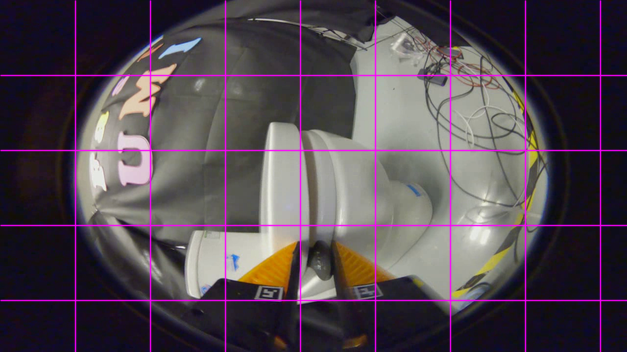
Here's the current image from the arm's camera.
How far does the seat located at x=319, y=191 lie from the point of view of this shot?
14.7 cm.
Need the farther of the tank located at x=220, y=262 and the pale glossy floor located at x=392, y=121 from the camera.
The pale glossy floor.
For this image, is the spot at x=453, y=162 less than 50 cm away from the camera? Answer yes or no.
Yes.
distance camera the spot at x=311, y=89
60.3 cm.
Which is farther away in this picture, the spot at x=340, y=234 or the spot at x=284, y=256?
The spot at x=340, y=234.
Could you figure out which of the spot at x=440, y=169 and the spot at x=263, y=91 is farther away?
The spot at x=263, y=91.
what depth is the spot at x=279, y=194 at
13.1 cm.
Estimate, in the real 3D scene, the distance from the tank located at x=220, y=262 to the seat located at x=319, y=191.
45.1 cm.
